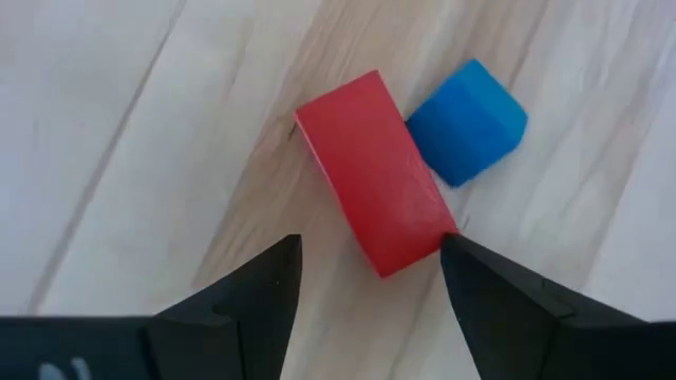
If the camera image were flipped horizontally, on which side of the red block located at (351, 122) would the blue block located at (468, 122) appear, right or left?
A. right
B. left
=> B.
If someone behind the camera can't find the red block located at (351, 122), should I say check to the left or right of the blue block located at (468, 122)?
A. right
B. left
=> B.
